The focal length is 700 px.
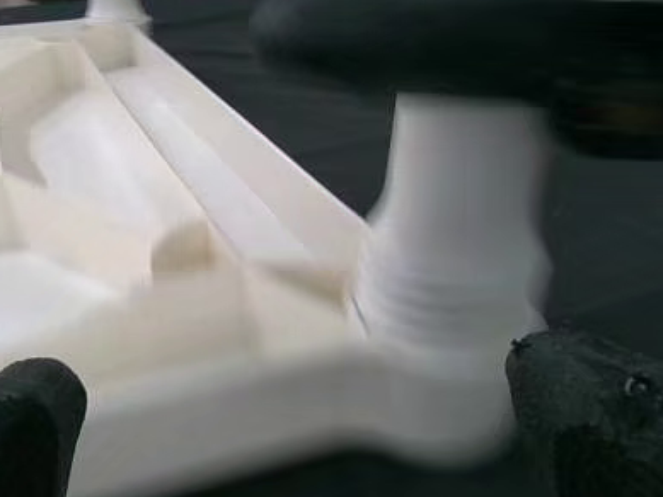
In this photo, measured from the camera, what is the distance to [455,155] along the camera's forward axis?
16.8cm

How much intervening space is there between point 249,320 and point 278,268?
19 mm

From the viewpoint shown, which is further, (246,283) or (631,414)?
(246,283)

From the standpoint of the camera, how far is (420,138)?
0.171m

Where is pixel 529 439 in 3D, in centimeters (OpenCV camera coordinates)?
(2.7, 2.6, 9.7)

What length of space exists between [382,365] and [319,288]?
0.116 ft

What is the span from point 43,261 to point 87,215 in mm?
28

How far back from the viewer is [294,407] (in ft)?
0.598

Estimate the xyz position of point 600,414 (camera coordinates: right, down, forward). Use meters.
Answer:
(0.029, 0.018, 0.079)

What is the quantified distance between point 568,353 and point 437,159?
0.087 metres

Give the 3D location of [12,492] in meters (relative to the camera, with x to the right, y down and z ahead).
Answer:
(-0.035, 0.027, 0.072)

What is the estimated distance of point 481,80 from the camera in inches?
5.15

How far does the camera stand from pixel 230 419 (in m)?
0.175

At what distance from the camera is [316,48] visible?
0.128 m

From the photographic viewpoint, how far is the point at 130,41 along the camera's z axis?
0.520 meters

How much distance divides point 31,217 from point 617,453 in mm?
250

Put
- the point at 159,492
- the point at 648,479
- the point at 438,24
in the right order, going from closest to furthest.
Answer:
the point at 648,479, the point at 438,24, the point at 159,492

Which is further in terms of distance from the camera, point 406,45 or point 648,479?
point 406,45

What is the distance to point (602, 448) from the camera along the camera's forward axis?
0.256ft

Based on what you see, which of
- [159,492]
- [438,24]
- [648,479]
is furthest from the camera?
[159,492]

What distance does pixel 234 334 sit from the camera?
0.212 meters

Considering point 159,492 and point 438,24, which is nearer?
point 438,24
